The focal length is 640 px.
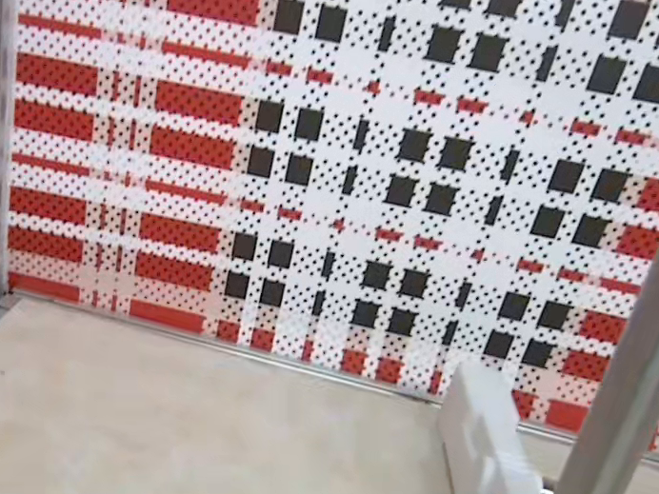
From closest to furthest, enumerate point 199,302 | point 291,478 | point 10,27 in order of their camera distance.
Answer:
point 291,478 → point 10,27 → point 199,302

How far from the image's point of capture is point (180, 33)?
0.474 m

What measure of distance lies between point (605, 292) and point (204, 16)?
363 mm

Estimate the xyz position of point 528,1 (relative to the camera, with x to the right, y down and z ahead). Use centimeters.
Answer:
(12.4, -15.2, 48.1)

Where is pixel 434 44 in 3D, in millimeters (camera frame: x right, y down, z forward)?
(66, -132, 488)

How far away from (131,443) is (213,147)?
0.231m

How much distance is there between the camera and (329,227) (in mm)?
530

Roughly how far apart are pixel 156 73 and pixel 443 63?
0.208m

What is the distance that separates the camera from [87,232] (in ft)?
1.710

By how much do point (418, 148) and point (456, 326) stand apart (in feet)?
0.474

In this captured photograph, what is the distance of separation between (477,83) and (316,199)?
0.445ft

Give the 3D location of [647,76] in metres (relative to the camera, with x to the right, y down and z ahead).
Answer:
(0.203, -0.105, 0.499)

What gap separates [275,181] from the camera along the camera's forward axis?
1.689 feet

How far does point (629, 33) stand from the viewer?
48.9 centimetres

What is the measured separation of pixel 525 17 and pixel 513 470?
28.2 cm

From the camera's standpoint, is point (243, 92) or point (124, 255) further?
point (124, 255)

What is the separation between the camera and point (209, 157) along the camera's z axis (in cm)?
50.6

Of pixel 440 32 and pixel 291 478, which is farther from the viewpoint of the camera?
pixel 440 32

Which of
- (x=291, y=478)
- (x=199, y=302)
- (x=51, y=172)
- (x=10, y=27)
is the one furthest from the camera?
(x=199, y=302)

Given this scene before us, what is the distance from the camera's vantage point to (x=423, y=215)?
0.530m

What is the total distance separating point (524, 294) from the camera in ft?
1.815

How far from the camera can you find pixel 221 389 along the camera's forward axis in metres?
0.448
